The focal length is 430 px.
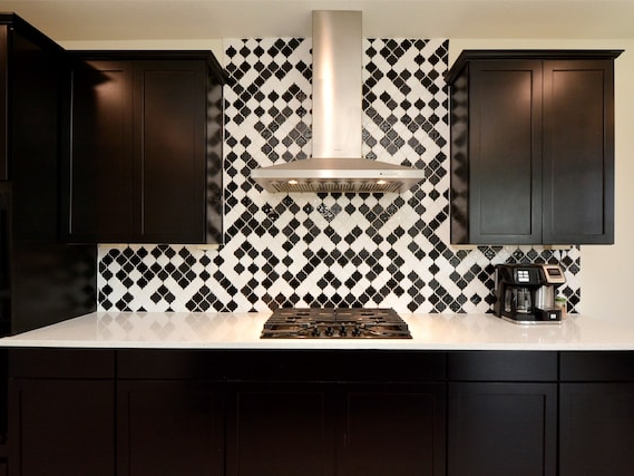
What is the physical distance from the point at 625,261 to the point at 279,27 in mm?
2599

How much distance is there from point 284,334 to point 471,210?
1.21 metres

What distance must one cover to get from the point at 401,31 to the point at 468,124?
76cm

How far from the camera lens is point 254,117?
271cm

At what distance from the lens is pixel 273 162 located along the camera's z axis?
8.89 ft

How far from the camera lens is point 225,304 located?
272 centimetres

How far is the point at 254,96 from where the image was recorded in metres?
2.72

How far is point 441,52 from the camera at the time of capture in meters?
2.68

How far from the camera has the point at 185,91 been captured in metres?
2.37

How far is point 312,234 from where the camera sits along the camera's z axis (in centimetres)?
269

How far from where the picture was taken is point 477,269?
8.73 ft

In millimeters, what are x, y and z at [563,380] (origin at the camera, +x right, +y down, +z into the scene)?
(1121, 649, 1927)

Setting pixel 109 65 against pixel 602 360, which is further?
pixel 109 65

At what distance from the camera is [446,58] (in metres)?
2.67

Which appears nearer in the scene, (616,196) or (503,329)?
(503,329)

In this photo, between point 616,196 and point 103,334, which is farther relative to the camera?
point 616,196

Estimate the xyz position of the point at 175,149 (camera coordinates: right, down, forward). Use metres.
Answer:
(-0.78, -0.49, 2.38)

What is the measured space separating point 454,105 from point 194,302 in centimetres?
203

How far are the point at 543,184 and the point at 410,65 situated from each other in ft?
3.59

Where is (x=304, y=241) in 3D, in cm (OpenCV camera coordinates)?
(-8, 2, 269)

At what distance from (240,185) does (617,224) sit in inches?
94.8
